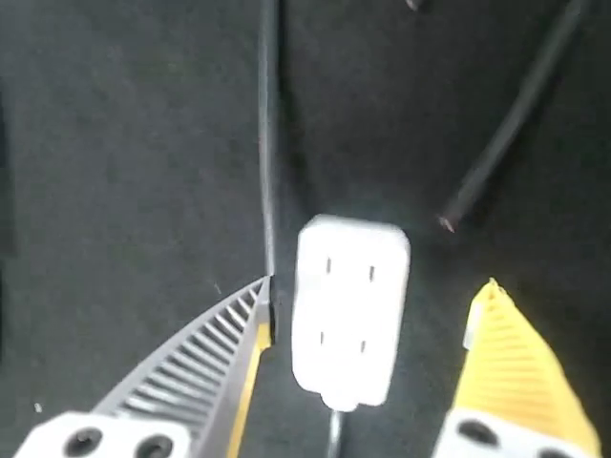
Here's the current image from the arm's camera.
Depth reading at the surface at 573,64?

I'd say 4.7 inches.

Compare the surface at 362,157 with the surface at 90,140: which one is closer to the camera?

It looks like the surface at 362,157 is nearer.

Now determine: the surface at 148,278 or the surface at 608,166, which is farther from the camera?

It would be the surface at 148,278.

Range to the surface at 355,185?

Looks like 5.4 inches.

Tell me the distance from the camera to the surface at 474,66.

5.0 inches, roughly.

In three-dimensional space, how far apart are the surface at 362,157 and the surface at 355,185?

I'd say 0.4 inches.

